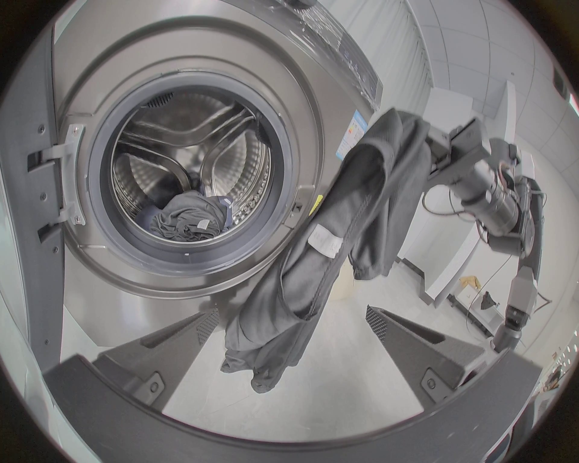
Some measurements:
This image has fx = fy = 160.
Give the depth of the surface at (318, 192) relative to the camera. The surface at (318, 192) has a depth from the camera of 34cm.
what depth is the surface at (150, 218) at The surface at (150, 218) appears at a camera distance of 30cm.
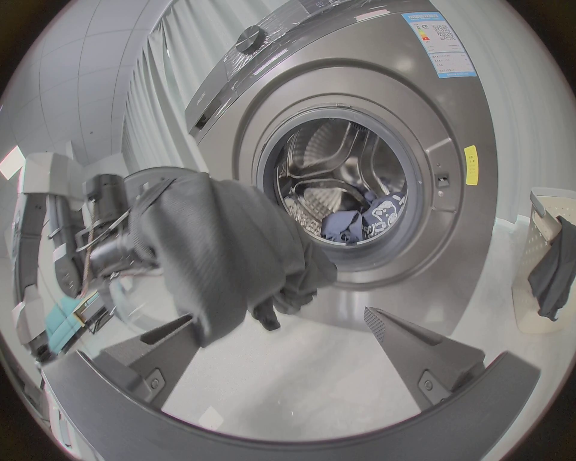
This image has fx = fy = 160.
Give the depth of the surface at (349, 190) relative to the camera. The surface at (349, 190) has a depth from the camera of 51cm.
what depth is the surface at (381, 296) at The surface at (381, 296) appears at a camera distance of 31cm.
